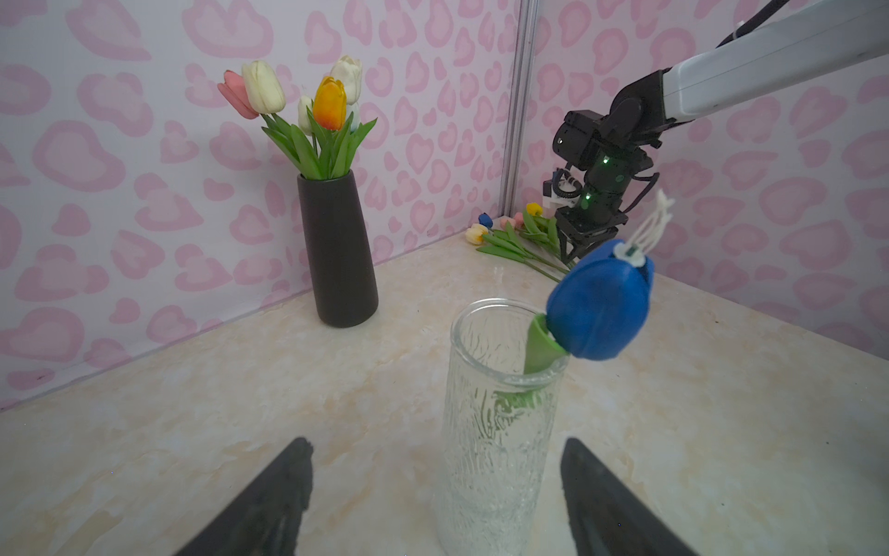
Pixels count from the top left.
Suppose the black vase leans over sideways onto the blue tulip at (x=597, y=306). Which side of the black vase should be propped, left or right, camera's view?
A) right
B) left
Answer: A) right
Suppose the blue tulip at (x=597, y=306) and a cup placed at the exact middle of the image trade positions. Which way does the blue tulip at (x=597, y=306) travel, right or left?
A) right
B) left
Answer: B) left
If a sensor reports each object's distance from the lens in meters, which reading would be higher, the blue tulip at (x=597, y=306) or the orange tulip at (x=328, y=110)?
A) the blue tulip
B) the orange tulip
Answer: B) the orange tulip
If the robot collected items in top-down order as shown in the photo, which of the blue tulip at (x=597, y=306) or the cream tulip at (x=266, y=97) would be collected earlier?
A) the cream tulip
B) the blue tulip
Answer: A) the cream tulip
First claim: the blue tulip at (x=597, y=306) is nearer the camera than the black vase. Second claim: the black vase is nearer the camera than the blue tulip at (x=597, y=306). Which is true, the second claim or the first claim?
A) the first claim
B) the second claim
Answer: A) the first claim
Moving the cream tulip at (x=266, y=97) away from the photo's centre by pulling: which side is the puller on, left or right?
A) left
B) right
Answer: A) left
